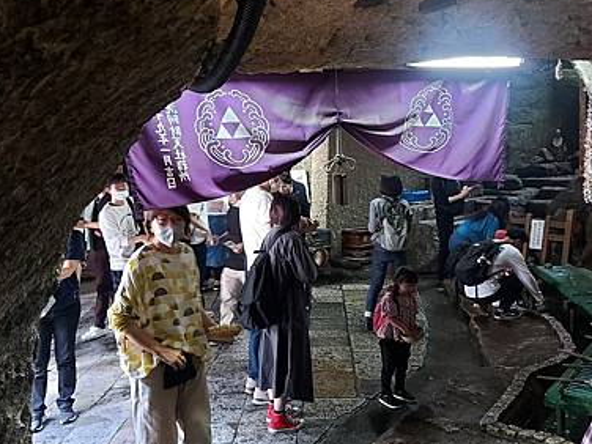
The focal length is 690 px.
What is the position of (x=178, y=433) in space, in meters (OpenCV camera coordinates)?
(-0.85, 1.54, 5.09)

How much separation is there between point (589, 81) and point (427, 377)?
12.5 feet

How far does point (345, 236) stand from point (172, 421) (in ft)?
27.0

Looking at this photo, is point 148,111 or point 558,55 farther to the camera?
point 558,55

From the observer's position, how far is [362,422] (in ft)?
20.9

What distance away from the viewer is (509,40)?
371 cm

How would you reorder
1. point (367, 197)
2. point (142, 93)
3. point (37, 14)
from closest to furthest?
point (37, 14) < point (142, 93) < point (367, 197)

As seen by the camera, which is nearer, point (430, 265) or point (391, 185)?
point (391, 185)

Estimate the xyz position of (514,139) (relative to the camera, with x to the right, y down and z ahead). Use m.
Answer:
(5.40, -2.05, 16.96)

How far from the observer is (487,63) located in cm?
610

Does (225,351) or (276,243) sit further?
(225,351)

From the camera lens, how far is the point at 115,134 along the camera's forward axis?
1.84 metres

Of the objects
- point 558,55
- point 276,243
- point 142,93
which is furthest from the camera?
point 276,243

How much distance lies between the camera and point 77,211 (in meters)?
2.17

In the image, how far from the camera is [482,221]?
997cm

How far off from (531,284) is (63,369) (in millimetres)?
5928

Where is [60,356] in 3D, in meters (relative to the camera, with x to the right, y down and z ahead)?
(-2.07, 1.18, 6.17)

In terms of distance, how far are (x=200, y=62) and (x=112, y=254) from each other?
246 inches

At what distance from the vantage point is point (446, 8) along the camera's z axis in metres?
3.37

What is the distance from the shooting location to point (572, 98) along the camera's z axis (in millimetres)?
16900

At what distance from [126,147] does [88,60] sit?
77 cm

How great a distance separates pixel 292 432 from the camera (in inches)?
242

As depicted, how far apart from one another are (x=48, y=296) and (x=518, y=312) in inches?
308
